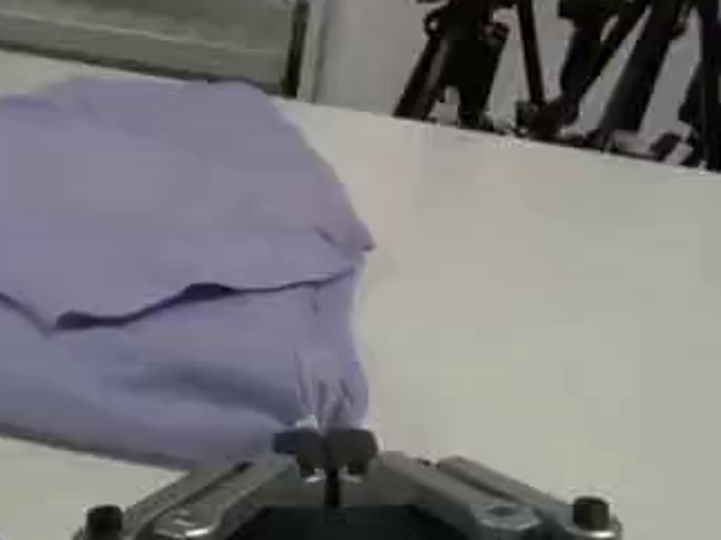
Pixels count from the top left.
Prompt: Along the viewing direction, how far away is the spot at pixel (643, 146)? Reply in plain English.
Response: The spot at pixel (643, 146) appears at a camera distance of 121.6 cm.

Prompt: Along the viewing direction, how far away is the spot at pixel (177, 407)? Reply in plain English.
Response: The spot at pixel (177, 407) appears at a camera distance of 25.8 cm.

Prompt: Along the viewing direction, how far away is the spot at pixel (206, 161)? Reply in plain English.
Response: The spot at pixel (206, 161) appears at a camera distance of 45.4 cm.

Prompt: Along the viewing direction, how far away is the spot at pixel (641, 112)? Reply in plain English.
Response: The spot at pixel (641, 112) appears at a camera distance of 115.7 cm.

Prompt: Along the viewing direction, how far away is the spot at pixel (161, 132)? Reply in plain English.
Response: The spot at pixel (161, 132) appears at a camera distance of 49.4 cm.

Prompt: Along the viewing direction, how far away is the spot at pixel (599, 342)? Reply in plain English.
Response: The spot at pixel (599, 342) appears at a camera distance of 35.7 cm.

